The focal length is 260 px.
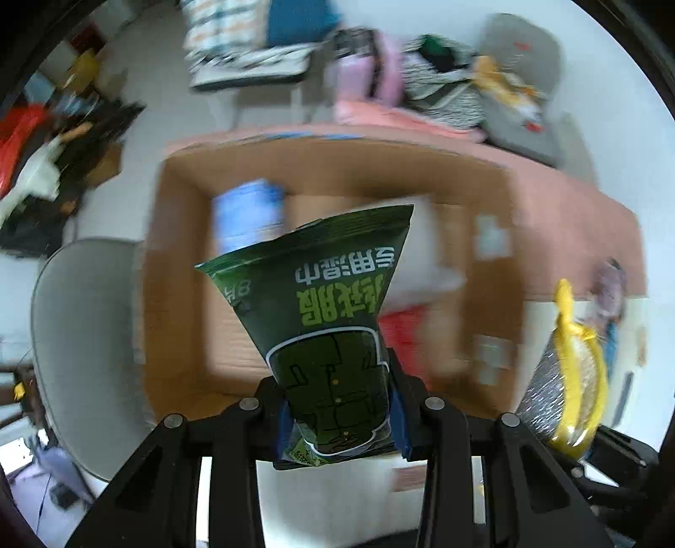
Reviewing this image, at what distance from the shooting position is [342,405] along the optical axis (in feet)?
0.288

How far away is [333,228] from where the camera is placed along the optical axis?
8.4 centimetres

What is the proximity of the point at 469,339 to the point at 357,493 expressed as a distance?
0.858 ft

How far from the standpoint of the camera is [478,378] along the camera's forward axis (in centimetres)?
25.2

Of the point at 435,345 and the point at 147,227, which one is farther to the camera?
the point at 435,345

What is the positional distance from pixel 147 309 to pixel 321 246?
0.603ft

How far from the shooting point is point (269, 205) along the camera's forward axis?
0.779 ft

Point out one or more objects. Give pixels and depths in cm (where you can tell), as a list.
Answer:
- open cardboard box (182, 261): 22.6 cm
- blue packet (247, 215): 22.8 cm
- grey round chair seat (80, 337)
- pink suitcase (367, 68): 57.8 cm
- dark green snack pouch (325, 321): 8.4 cm

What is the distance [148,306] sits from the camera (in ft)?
0.579

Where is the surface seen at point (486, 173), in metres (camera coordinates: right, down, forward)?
(0.147, -0.114, 0.213)

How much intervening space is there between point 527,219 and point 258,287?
40.4cm

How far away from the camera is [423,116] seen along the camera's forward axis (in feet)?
2.343

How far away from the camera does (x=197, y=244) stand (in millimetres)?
252

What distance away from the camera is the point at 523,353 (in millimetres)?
188

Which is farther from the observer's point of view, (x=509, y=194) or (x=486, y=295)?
(x=486, y=295)

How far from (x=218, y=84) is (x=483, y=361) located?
103.5cm

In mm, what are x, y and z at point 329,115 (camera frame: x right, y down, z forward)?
(-50, -820, 1044)

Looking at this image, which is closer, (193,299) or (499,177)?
(499,177)
